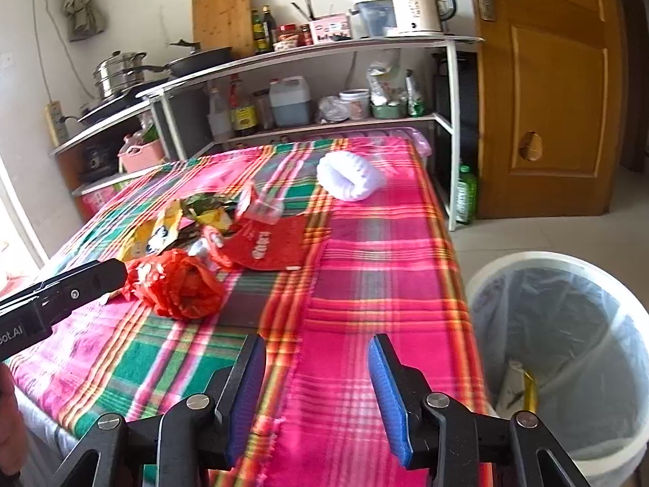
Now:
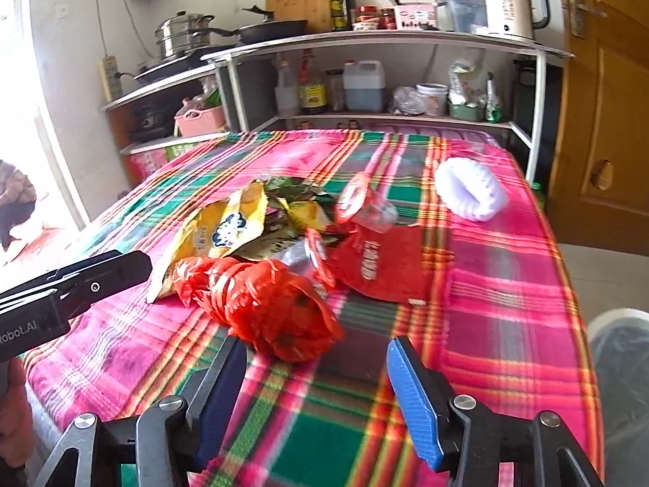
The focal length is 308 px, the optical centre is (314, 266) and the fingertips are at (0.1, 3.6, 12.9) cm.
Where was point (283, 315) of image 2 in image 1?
[180, 282]
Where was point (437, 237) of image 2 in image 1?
[319, 219]
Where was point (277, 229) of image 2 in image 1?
[195, 235]
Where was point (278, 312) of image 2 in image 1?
[177, 281]
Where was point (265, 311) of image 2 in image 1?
[169, 282]
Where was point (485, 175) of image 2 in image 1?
[356, 161]
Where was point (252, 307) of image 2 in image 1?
[160, 280]
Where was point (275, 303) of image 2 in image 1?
[174, 275]
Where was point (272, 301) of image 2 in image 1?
[172, 274]
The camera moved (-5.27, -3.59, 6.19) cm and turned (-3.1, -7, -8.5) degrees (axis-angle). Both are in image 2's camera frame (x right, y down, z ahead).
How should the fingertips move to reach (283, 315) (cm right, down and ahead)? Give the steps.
Same point in image 1: (180, 282)
Lens distortion: small
Corrected for the turn = (180, 282) rotated by (3.1, 7, 8.5) degrees = (223, 249)
Shift in y = 249 − 315 = -66 px
Pixels from centre = 249 − 266 = -17 px
Depth = (focal length × move down − pixels from centre × move ahead) / shift = (308 × (-3.59) − (-17) × 6.19) / (-66) = (-1105.72 − (-105.23)) / (-66) = -1000.49 / (-66) = 15.2 cm
Right of the camera = (x − centre x) × depth / focal length = (283 − 314) × 15.2 / 308 = -1.5 cm
Down from the camera = (y − centre y) × depth / focal length = (315 − 266) × 15.2 / 308 = 2.4 cm
Offset = (right, down, depth) − fingertips = (-1.5, 2.4, 15.2) − (0.1, 3.6, 12.9) = (-1.6, -1.2, 2.3) cm
If I closed now, would that point be between the fingertips? no
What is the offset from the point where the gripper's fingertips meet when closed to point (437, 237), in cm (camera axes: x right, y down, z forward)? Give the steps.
Same point in image 1: (319, 219)
Lens distortion: too large to triangulate
Estimated depth ≈ 24.6 cm
Right of the camera ≈ 10.4 cm
Down from the camera ≈ -2.5 cm
Offset = (right, down, depth) − fingertips = (10.4, -2.5, 24.6) − (0.1, 3.6, 12.9) = (10.3, -6.1, 11.7) cm
If I closed now, would that point be between the fingertips? no
